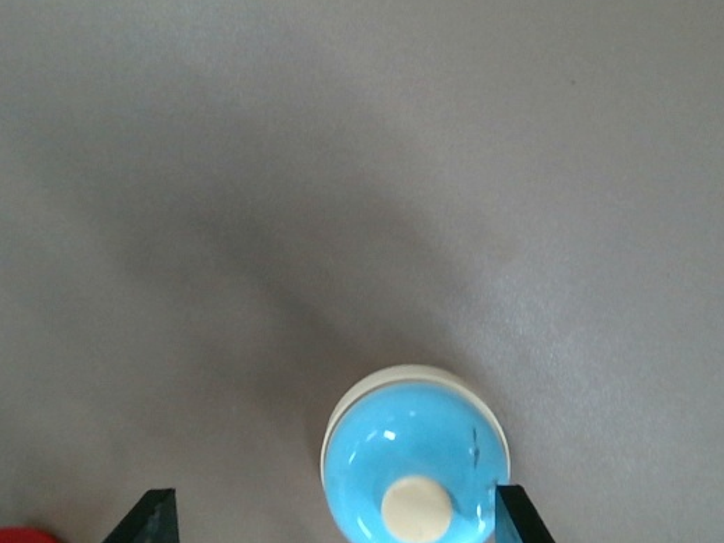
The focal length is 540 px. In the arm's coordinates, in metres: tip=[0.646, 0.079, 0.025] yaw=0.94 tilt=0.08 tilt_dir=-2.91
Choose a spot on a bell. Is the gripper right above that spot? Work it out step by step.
Bell: pixel (415, 466)
Going straight down, the gripper lands at: (335, 496)
Offset right in the image ≈ 0.024 m
Offset up in the image ≈ 0.013 m
Image right, in the arm's axes = (cos(yaw), sin(yaw)) = (cos(0.94), sin(0.94)) = (0.590, 0.808)
Image up, in the arm's axes = (-sin(yaw), cos(yaw)) = (-0.808, 0.590)
Move = offset right × image right + offset up × image up = 0.024 × (0.590, 0.808) + 0.013 × (-0.808, 0.590) = (0.004, 0.027) m
Target = tip + move = (0.646, 0.079) + (0.004, 0.027) = (0.650, 0.106) m
Length of the move = √(0.004² + 0.027²) = 0.027 m
Lined up (within 0.02 m)? 0.027 ≥ 0.02, so no
